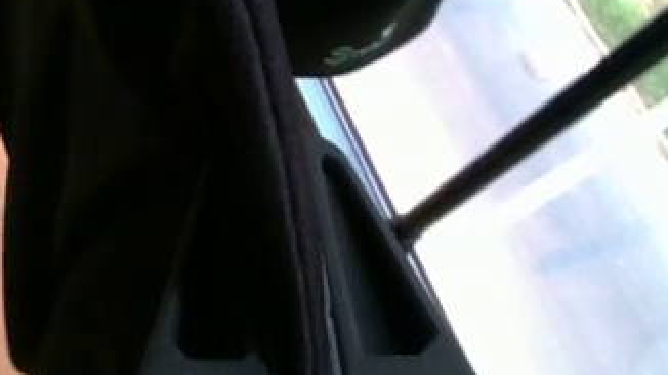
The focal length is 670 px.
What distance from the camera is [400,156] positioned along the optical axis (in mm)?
1457

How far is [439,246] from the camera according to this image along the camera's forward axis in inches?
57.70

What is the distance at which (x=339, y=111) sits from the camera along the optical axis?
1490mm

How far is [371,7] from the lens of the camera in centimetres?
70.3
